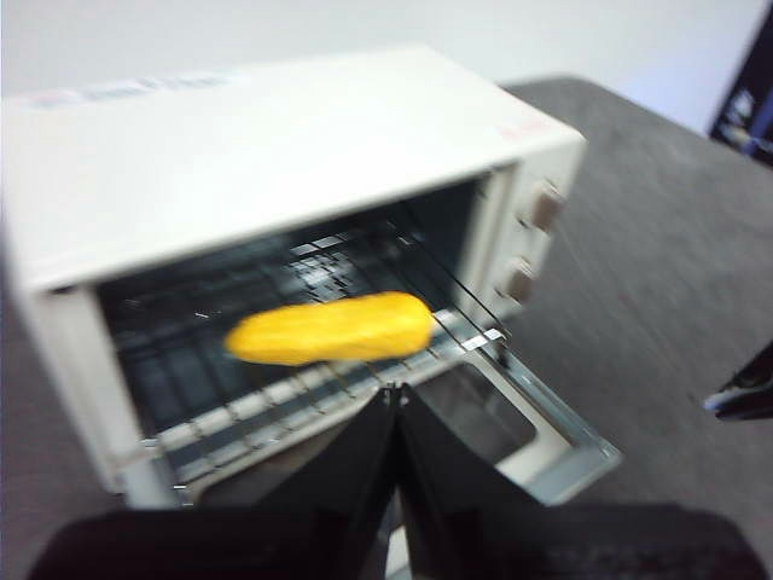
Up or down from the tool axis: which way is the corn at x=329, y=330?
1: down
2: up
1: down
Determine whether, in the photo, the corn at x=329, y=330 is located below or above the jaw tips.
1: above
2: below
1: above
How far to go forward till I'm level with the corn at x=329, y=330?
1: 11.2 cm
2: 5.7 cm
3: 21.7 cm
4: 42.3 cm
3: 21.7 cm
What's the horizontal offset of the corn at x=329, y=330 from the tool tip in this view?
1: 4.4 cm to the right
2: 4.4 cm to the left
2: 4.4 cm to the left
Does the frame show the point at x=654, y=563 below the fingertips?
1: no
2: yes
2: yes
